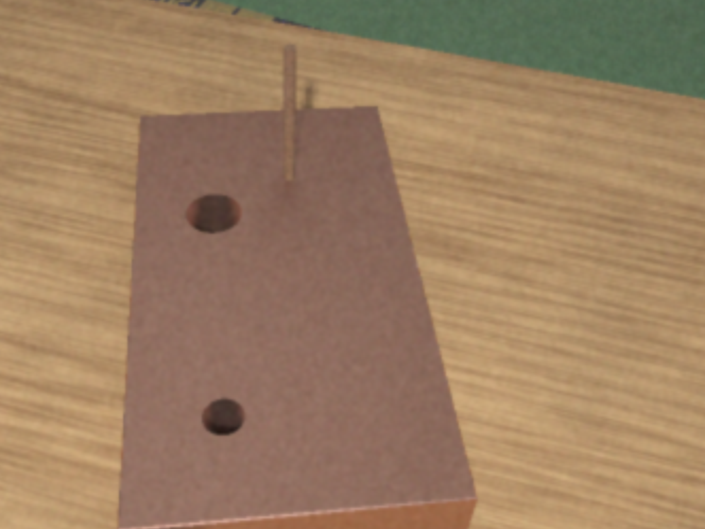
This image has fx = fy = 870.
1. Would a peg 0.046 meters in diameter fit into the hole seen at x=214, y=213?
No
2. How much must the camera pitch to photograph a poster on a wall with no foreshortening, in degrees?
47
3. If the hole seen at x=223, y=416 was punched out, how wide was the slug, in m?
0.013
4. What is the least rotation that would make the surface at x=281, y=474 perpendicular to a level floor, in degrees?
90
